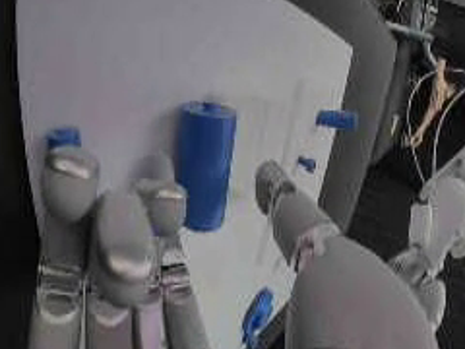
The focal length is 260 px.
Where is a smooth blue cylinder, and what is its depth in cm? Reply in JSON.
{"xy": [206, 130], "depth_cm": 13.4}
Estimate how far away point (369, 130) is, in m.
0.536
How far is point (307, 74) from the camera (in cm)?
23.6
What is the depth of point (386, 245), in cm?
159.2
